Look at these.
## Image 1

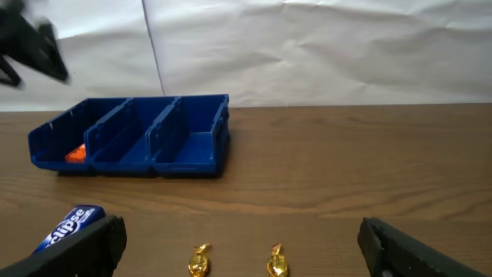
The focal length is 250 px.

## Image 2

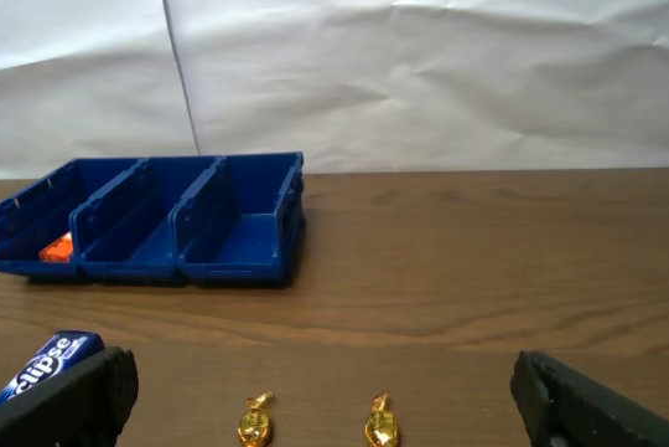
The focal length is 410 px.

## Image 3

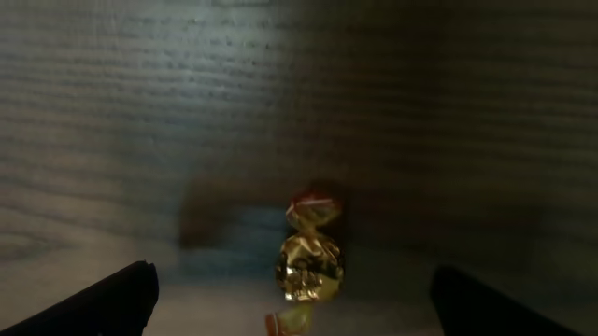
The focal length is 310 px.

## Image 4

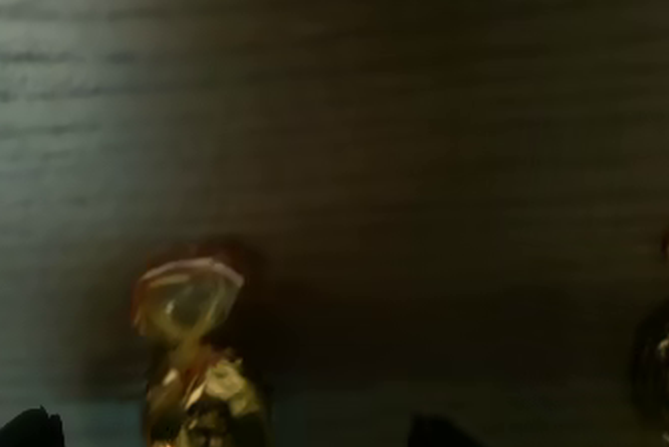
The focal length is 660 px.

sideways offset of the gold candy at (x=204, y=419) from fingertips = left: 0.6 centimeters
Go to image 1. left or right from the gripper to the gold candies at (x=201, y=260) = left
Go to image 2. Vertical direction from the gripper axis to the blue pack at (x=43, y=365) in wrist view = down
